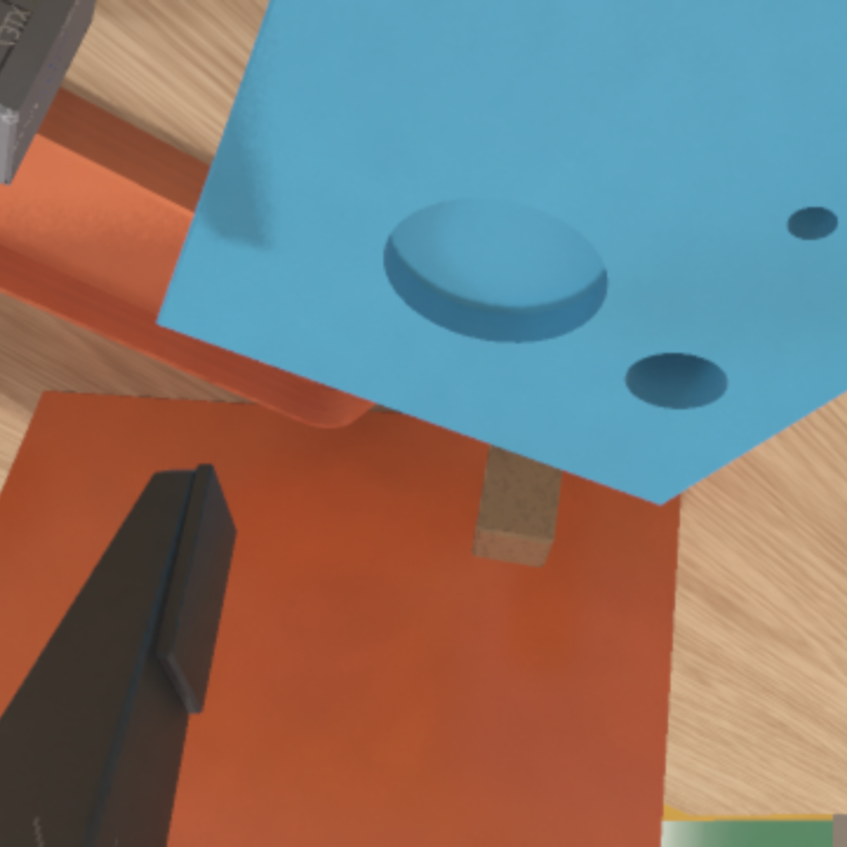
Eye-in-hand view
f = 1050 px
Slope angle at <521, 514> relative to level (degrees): 90°
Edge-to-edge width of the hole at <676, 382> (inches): 0.6 inches
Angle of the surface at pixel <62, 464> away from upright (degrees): 0°
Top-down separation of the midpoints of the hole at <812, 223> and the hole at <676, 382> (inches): 1.5 inches
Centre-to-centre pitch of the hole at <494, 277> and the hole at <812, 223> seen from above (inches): 1.6 inches
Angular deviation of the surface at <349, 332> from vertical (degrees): 90°
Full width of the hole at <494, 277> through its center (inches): 1.2 inches
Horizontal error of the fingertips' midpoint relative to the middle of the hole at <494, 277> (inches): 0.8 inches
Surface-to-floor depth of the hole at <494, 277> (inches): 0.2 inches
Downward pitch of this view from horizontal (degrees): 29°
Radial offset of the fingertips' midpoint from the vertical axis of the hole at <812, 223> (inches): 1.1 inches
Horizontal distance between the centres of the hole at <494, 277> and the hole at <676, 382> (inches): 1.3 inches
